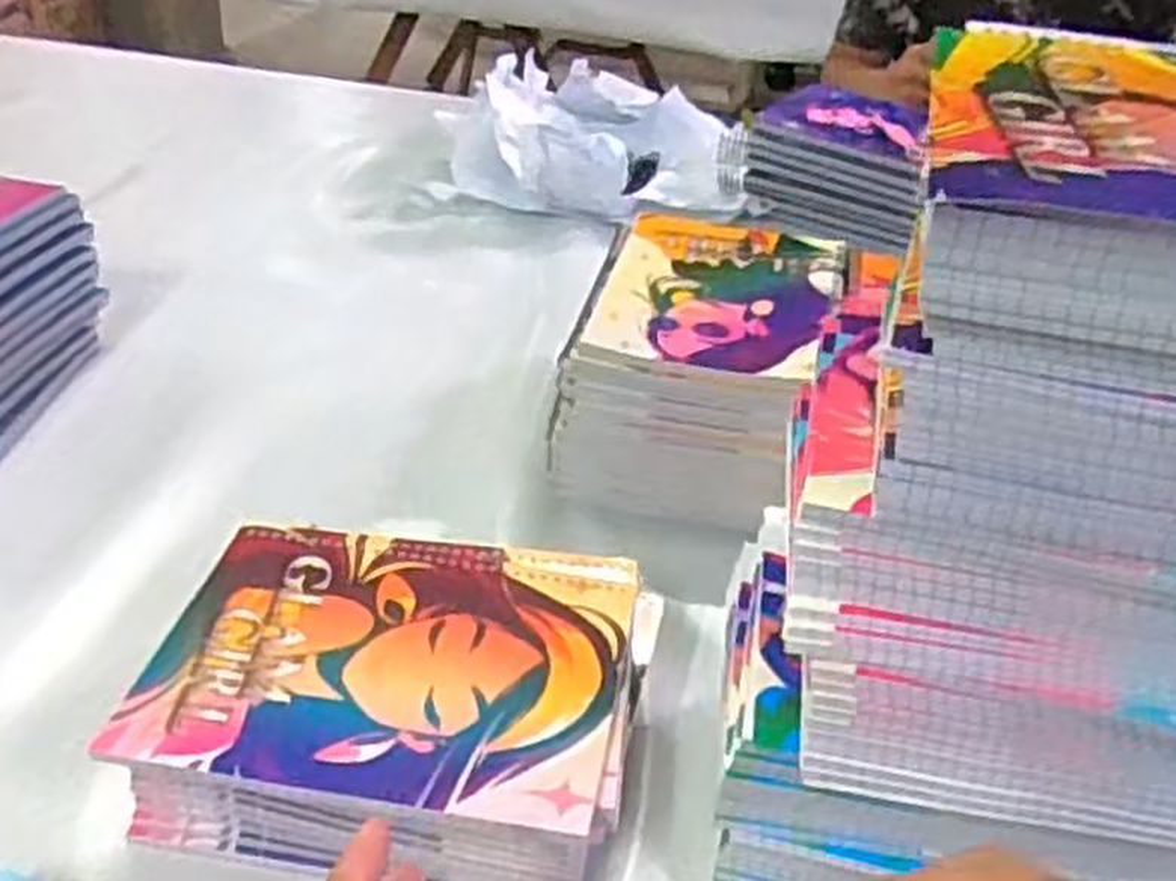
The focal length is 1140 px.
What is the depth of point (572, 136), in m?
1.084
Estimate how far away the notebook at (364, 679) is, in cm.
49.9
